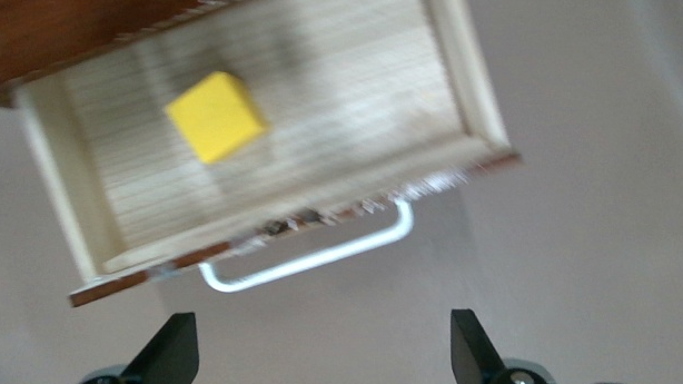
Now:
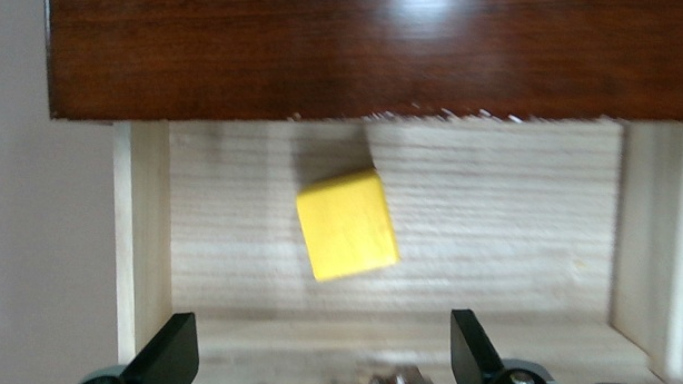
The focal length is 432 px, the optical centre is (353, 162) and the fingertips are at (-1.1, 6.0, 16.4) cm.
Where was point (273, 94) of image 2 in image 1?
[100, 25]
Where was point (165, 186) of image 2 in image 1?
[84, 149]
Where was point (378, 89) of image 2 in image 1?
out of view
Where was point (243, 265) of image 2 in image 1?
[167, 190]
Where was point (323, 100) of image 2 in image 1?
[137, 17]
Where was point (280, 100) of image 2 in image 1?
[107, 27]
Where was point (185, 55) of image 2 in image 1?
[31, 21]
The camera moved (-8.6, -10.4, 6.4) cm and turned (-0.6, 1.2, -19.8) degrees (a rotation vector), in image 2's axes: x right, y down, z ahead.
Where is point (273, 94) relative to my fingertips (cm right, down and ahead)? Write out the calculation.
Same point in image 1: (100, 25)
Lens distortion: small
Without the rotation = (100, 25) rotated by (0.6, -1.2, 19.8) degrees = (150, -62)
Shift in y = -62 - 94 = -156 px
Pixels from centre = -62 - 162 = -224 px
Depth = (focal length · move down - pixels from centre · move ahead) / shift = (432 · (-10.4) - (-224) · 6.4) / (-156) = (-4492.8 - (-1433.6)) / (-156) = -3059.2 / (-156) = 19.6 cm
Right of the camera = (x - centre x) · depth / focal length = (273 - 353) · 19.6 / 432 = -3.6 cm
Down from the camera = (y - centre y) · depth / focal length = (94 - 162) · 19.6 / 432 = -3.1 cm
From the fingertips = (right, down, depth) - fingertips = (-3.6, -3.1, 19.6) - (-1.1, 6.0, 16.4) = (-2.5, -9.1, 3.2) cm
If I closed now, would that point be between the fingertips? no
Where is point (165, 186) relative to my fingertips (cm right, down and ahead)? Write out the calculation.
Same point in image 1: (84, 149)
Lens distortion: small
Without the rotation = (84, 149) rotated by (0.6, -1.2, 19.8) degrees = (93, 51)
Shift in y = 51 - 186 = -135 px
Pixels from centre = 51 - 162 = -111 px
Depth = (focal length · move down - pixels from centre · move ahead) / shift = (432 · (-10.4) - (-111) · 6.4) / (-135) = (-4492.8 - (-710.4)) / (-135) = -3782.4 / (-135) = 28.0 cm
Right of the camera = (x - centre x) · depth / focal length = (165 - 353) · 28.0 / 432 = -12.2 cm
Down from the camera = (y - centre y) · depth / focal length = (186 - 162) · 28.0 / 432 = 1.6 cm
From the fingertips = (right, down, depth) - fingertips = (-12.2, 1.6, 28.0) - (-1.1, 6.0, 16.4) = (-11.1, -4.4, 11.6) cm
If I closed now, would that point be between the fingertips? no
